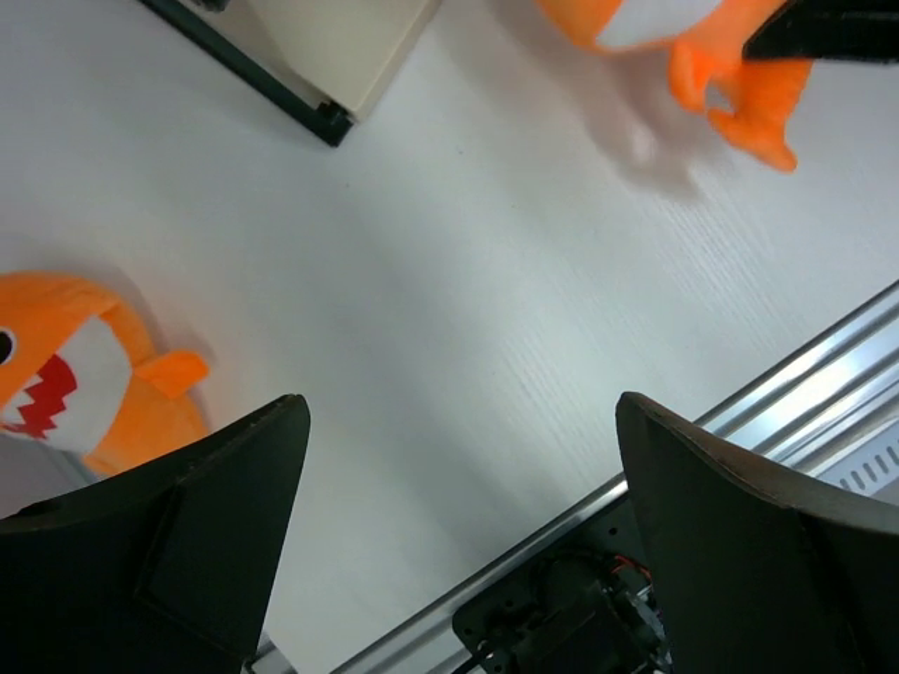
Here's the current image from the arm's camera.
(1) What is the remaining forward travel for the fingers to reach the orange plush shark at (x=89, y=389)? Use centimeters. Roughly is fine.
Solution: It's 11 centimeters.
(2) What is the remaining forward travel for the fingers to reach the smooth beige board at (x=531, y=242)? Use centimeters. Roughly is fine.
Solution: It's 24 centimeters.
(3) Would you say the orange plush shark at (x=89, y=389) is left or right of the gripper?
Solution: Left for the orange plush shark at (x=89, y=389).
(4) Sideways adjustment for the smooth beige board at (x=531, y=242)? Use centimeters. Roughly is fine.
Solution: Estimate: 5 centimeters right.
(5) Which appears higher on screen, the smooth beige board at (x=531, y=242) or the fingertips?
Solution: In the image, the smooth beige board at (x=531, y=242) appears higher than the fingertips.
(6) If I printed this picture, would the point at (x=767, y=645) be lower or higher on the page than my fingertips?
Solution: In the picture, the point at (x=767, y=645) appears lower than the fingertips.
